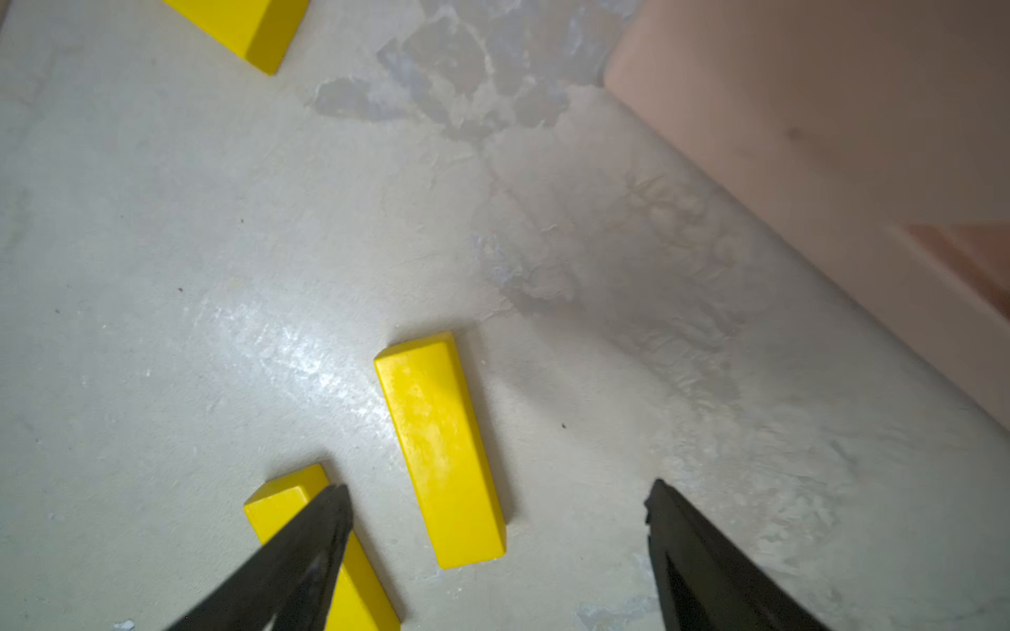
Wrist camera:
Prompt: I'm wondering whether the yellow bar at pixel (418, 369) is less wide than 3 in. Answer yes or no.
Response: Yes.

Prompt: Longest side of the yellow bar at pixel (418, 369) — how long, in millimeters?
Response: 93 mm, roughly.

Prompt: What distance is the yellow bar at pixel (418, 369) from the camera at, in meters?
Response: Roughly 0.135 m.

